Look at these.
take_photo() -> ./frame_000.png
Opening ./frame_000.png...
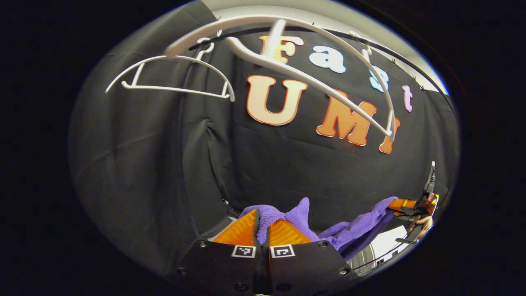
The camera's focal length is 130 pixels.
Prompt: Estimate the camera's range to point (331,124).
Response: From where the picture was taken, point (331,124) is about 66.2 centimetres away.

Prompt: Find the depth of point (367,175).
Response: Along the camera's viewing axis, point (367,175) is 68.1 centimetres out.

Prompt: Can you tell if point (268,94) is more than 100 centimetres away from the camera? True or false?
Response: false

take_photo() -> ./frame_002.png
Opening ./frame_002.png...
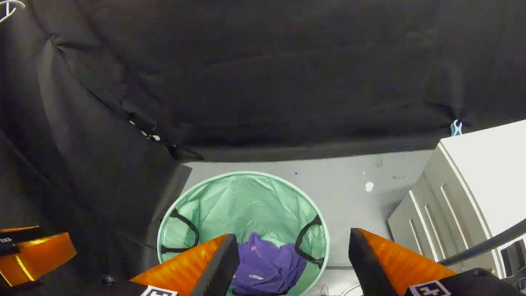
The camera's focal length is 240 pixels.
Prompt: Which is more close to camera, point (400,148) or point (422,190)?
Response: Between point (400,148) and point (422,190), the one closer to the camera is point (422,190).

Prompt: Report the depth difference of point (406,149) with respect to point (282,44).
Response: With point (282,44) set to zero depth, point (406,149) sits at 36.4 centimetres.

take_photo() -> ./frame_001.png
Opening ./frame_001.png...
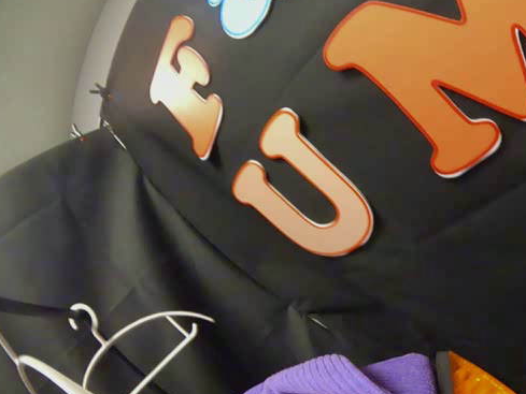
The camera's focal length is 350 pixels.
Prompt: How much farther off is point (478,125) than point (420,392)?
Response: The range offset of point (478,125) beyond point (420,392) is 31.5 centimetres.

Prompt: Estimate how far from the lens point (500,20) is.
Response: Relative to the camera, point (500,20) sits at a depth of 32.1 centimetres.

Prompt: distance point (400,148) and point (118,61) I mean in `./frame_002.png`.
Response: The direct distance between point (400,148) and point (118,61) works out to 140.4 centimetres.

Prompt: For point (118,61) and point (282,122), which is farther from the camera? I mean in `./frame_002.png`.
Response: Looking at point (118,61) and point (282,122), the one further back is point (282,122).

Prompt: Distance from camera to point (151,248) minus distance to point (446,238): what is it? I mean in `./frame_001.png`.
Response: Point (151,248) is more remote from the camera than point (446,238) by 45.8 centimetres.

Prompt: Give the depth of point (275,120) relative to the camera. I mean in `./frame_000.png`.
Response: Seen from the camera, point (275,120) lies at a depth of 75.7 centimetres.

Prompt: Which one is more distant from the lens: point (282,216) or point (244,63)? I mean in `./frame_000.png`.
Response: Out of point (282,216) and point (244,63), the one further from the camera is point (244,63).

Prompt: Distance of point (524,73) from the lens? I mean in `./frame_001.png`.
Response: The image puts point (524,73) at a depth of 32.8 centimetres.

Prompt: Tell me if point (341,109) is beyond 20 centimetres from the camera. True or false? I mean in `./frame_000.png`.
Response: true

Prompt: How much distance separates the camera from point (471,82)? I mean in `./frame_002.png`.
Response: Point (471,82) sits 69.8 centimetres from the camera.

